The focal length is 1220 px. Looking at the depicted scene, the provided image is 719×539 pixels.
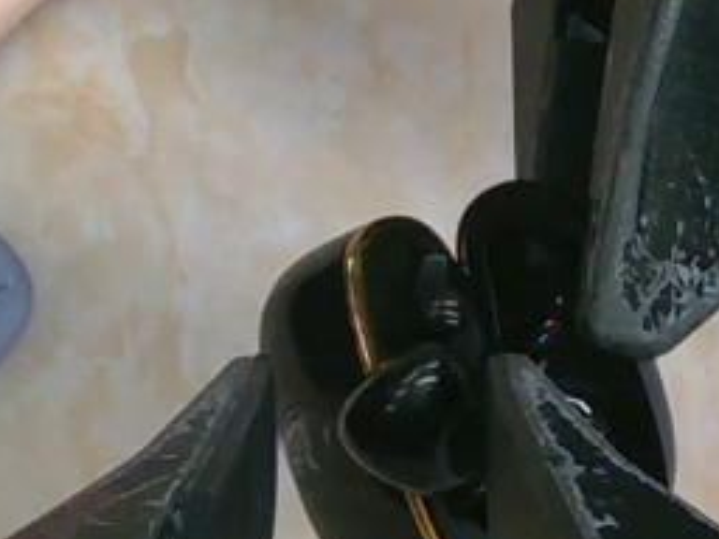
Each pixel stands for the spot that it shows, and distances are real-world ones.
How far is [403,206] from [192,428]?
408mm

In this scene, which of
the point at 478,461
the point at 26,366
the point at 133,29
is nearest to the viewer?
the point at 478,461

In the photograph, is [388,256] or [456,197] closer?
[388,256]

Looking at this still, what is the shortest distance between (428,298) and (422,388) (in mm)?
14

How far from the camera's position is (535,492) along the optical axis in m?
0.105

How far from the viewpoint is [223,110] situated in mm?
471

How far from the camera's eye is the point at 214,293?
0.454 metres

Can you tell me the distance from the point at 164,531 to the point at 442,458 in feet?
0.224

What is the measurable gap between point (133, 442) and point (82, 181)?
3.63 inches

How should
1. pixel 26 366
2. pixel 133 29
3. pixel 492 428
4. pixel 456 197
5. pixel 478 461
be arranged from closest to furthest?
1. pixel 492 428
2. pixel 478 461
3. pixel 26 366
4. pixel 133 29
5. pixel 456 197

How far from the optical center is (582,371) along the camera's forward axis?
166 mm

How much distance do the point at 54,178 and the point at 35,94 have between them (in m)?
0.030

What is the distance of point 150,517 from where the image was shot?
9.7cm

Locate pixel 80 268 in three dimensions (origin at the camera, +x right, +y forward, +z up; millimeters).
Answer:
(-95, 421, 1)

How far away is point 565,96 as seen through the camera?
7.74 inches

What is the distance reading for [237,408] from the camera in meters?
0.126

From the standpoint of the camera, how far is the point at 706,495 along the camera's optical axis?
0.632 m

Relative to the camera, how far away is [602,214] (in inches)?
6.39

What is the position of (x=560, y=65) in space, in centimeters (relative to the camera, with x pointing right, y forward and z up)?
(3.3, 19.8, 3.4)

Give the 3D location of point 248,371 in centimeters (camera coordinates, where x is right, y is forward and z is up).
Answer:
(-1.3, 14.2, -1.2)

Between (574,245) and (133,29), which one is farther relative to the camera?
(133,29)
